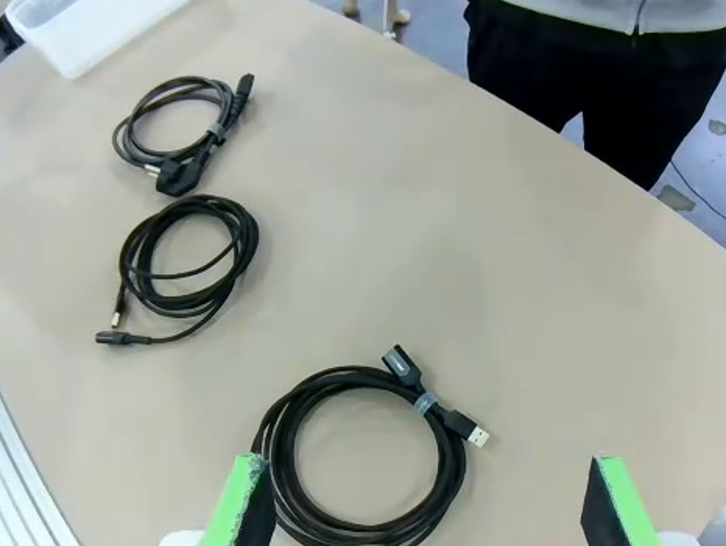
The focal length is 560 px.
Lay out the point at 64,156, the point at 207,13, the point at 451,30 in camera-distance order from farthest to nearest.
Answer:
the point at 451,30 > the point at 207,13 > the point at 64,156

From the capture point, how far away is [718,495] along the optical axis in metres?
0.35

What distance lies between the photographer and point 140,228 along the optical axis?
54.6 centimetres

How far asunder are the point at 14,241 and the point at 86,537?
14.70 inches

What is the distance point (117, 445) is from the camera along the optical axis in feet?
1.48

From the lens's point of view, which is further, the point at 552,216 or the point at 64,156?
the point at 64,156

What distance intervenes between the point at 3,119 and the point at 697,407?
97.0 cm

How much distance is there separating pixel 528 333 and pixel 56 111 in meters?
0.70

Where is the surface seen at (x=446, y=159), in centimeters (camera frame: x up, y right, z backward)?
(11.3, 8.1, -55.1)

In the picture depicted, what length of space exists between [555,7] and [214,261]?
497 mm

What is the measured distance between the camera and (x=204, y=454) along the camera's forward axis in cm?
43.5

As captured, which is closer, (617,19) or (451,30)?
(617,19)

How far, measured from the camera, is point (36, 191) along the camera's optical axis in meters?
0.63

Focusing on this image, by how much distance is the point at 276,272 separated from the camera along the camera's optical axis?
0.51 m

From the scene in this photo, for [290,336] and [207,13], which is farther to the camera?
[207,13]

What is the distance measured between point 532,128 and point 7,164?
68.5 centimetres

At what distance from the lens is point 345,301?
1.597ft

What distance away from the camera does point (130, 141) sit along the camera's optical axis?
62.2cm

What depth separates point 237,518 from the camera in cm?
10.7

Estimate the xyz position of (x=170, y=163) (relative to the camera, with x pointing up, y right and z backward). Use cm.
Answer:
(11.9, -20.5, -57.4)

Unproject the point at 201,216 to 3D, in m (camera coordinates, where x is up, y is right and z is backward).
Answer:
(0.059, -0.165, -0.561)

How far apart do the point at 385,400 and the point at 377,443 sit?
0.118 ft

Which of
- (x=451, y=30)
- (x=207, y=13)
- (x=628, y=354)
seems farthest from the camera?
(x=451, y=30)
